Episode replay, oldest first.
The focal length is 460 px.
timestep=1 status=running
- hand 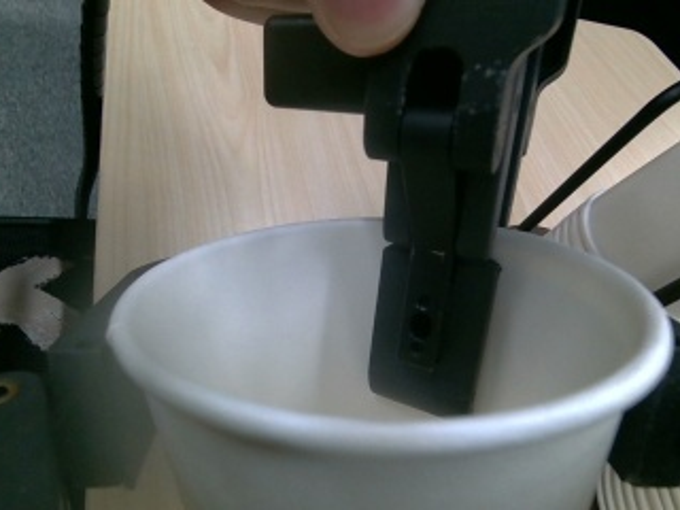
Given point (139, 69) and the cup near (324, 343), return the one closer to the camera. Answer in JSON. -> {"estimate": "cup near (324, 343)"}
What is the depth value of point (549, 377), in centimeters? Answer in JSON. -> {"estimate_cm": 8.4}
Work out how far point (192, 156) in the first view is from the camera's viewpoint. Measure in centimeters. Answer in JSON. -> {"estimate_cm": 25.1}
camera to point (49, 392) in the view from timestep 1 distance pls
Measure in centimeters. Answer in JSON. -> {"estimate_cm": 6.1}
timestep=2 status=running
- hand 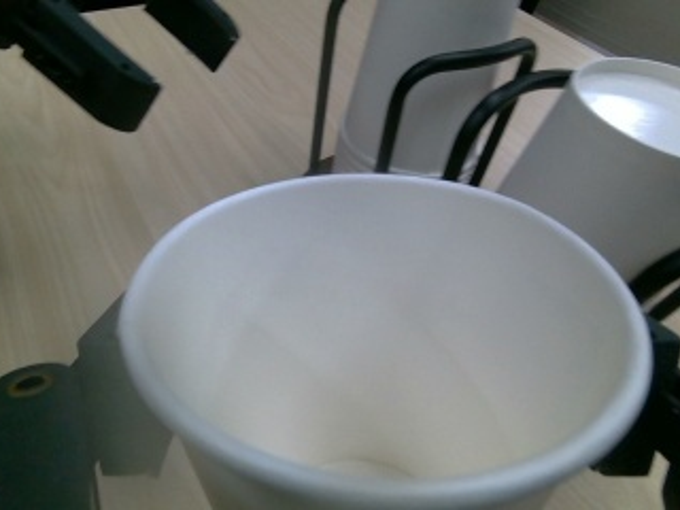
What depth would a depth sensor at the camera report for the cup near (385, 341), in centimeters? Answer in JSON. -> {"estimate_cm": 10.2}
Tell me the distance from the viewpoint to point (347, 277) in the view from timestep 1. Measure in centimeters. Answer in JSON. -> {"estimate_cm": 10.7}
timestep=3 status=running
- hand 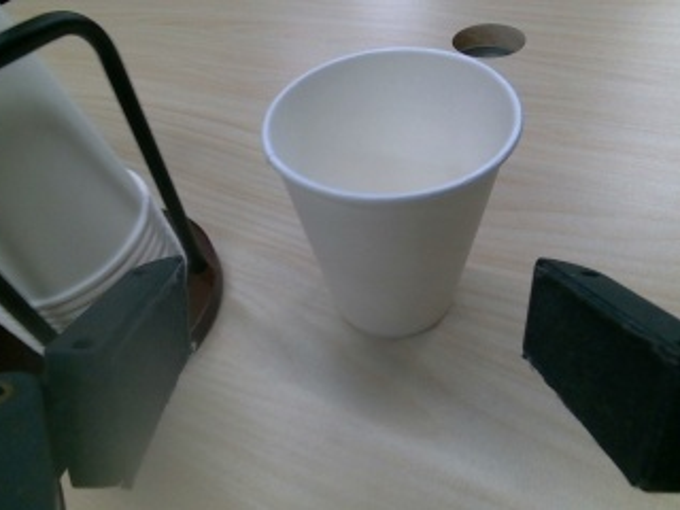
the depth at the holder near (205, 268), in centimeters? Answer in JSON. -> {"estimate_cm": 20.8}
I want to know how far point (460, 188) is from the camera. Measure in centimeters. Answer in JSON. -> {"estimate_cm": 12.0}
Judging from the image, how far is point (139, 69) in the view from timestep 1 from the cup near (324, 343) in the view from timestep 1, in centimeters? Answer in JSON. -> {"estimate_cm": 24.7}
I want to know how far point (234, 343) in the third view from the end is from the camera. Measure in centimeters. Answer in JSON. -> {"estimate_cm": 9.5}
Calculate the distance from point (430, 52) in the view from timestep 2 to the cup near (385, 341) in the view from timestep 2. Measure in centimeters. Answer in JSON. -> {"estimate_cm": 13.3}
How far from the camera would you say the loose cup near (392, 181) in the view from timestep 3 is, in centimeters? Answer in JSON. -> {"estimate_cm": 18.7}
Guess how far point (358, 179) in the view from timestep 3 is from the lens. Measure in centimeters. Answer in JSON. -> {"estimate_cm": 18.4}
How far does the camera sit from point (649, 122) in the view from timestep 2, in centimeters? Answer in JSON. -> {"estimate_cm": 12.5}
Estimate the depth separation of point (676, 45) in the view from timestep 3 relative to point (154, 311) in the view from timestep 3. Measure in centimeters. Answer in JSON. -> {"estimate_cm": 22.3}
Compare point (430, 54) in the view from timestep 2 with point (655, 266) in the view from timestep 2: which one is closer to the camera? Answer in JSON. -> {"estimate": "point (655, 266) in the view from timestep 2"}
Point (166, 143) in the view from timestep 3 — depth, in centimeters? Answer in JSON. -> {"estimate_cm": 29.4}
